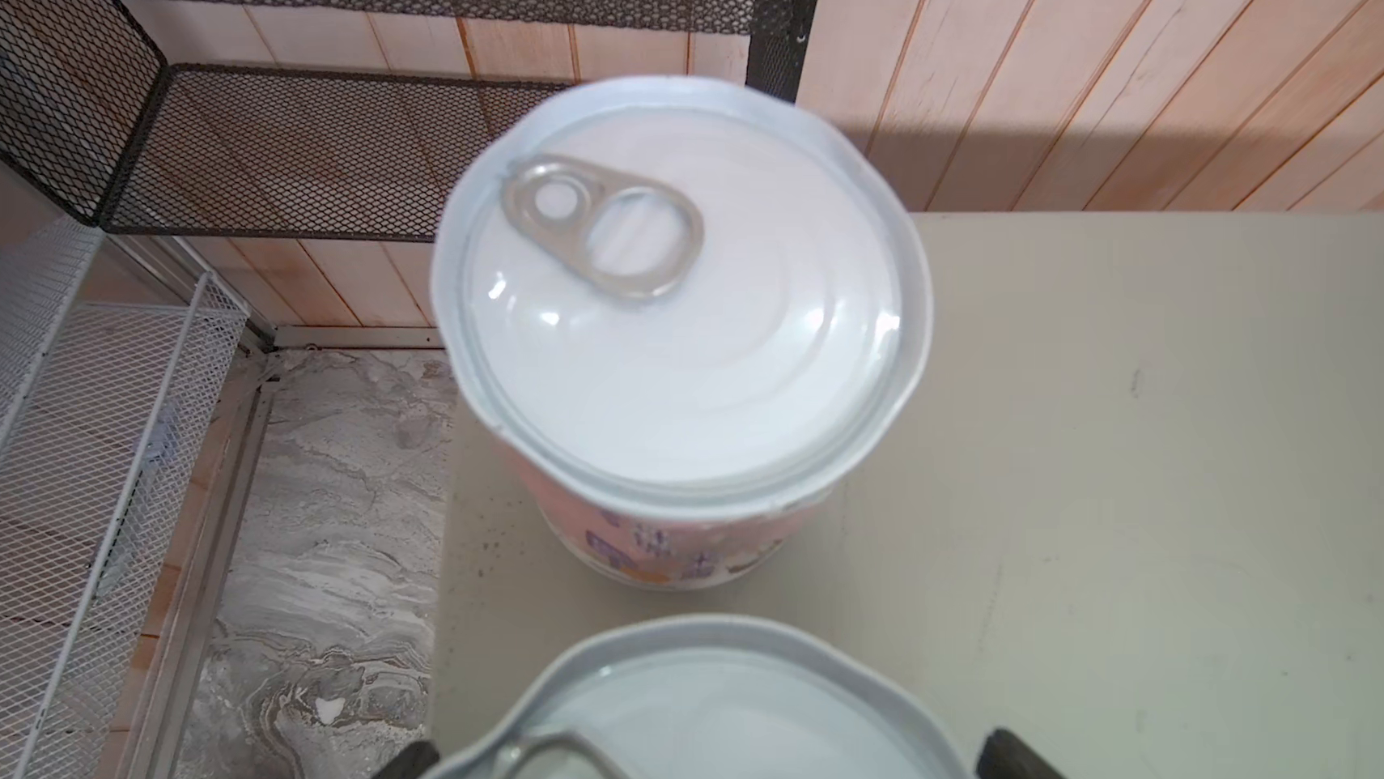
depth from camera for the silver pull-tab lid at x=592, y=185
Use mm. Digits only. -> 89
